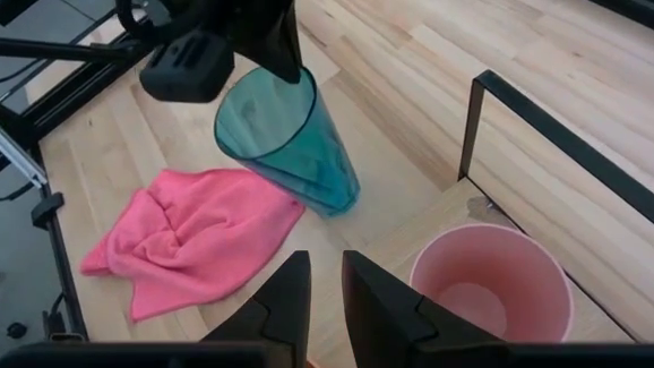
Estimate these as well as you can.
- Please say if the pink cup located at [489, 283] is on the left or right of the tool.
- right
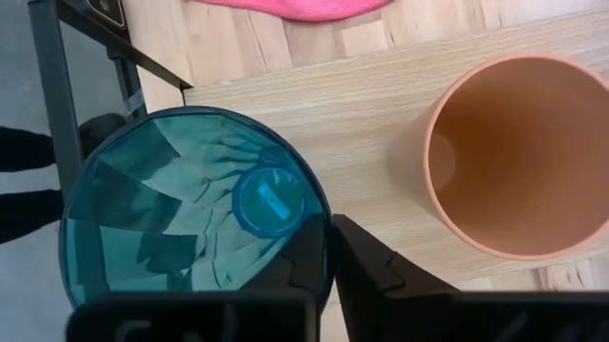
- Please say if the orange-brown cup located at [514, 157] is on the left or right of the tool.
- right
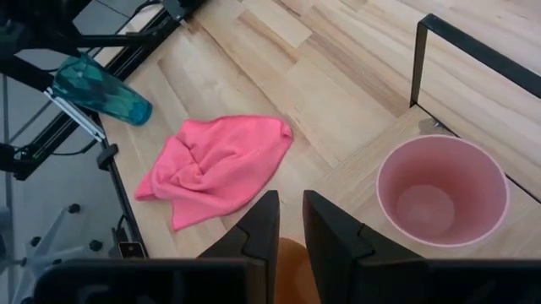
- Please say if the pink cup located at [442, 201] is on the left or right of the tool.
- right
